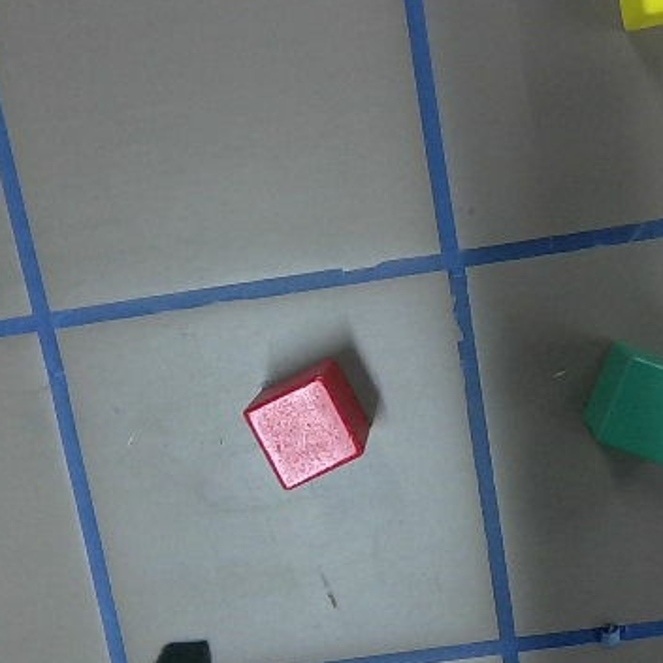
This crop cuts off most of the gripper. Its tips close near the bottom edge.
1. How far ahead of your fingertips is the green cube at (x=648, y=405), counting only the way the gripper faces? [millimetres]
Roughly 302 mm ahead of the tips.
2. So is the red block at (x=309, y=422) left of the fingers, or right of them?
Confirmed: left.
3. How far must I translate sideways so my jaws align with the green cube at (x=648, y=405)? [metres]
Probably 0.117 m right.
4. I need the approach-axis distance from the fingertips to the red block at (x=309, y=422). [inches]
Estimated 11.9 in.
